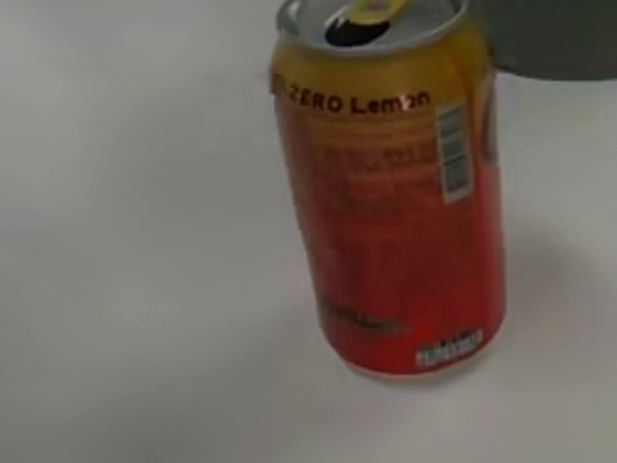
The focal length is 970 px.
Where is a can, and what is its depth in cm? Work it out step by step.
Location: (390, 172)
Endpoints: (293, 191), (494, 151)
Apparent size = √((494 - 293)² + (191 - 151)²) = 205 px
Actual size ≈ 6.0 cm
Distance = focal length × actual size / apparent size = 970 × 6.0 / 205 = 28.4 cm
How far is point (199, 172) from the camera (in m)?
0.444
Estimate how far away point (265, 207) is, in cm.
41.7
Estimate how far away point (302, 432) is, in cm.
31.3
